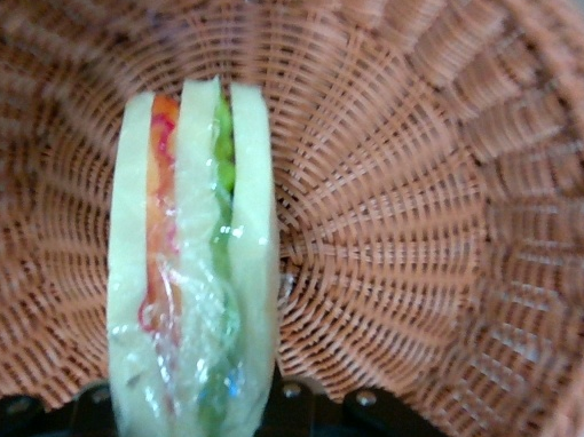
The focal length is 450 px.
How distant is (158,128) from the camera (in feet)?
0.443

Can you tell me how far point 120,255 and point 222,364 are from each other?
4.1cm

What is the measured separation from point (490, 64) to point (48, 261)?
0.218 m

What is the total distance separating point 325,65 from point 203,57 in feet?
0.178

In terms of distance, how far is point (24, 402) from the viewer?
0.366ft

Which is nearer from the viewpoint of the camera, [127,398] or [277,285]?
[127,398]

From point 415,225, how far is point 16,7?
0.599ft

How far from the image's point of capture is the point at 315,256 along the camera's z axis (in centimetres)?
20.7

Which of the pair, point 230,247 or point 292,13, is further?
point 292,13

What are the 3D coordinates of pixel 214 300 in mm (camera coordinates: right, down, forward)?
(-21, 22, 120)

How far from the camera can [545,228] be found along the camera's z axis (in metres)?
0.175

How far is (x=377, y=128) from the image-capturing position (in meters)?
0.193

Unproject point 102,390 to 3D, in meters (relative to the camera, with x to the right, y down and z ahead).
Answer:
(-0.051, 0.047, 0.118)

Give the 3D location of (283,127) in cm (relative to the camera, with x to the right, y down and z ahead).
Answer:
(-0.4, -4.0, 19.4)

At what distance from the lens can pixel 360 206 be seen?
7.83 inches

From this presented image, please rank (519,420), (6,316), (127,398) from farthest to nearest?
(6,316) → (519,420) → (127,398)

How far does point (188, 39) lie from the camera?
0.626ft

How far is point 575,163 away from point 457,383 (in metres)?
0.110

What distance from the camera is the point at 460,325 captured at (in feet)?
0.693

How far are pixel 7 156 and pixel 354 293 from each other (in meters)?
0.173

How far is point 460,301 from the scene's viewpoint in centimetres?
20.9

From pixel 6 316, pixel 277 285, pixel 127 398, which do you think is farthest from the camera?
pixel 6 316

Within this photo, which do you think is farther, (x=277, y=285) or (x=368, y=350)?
(x=368, y=350)
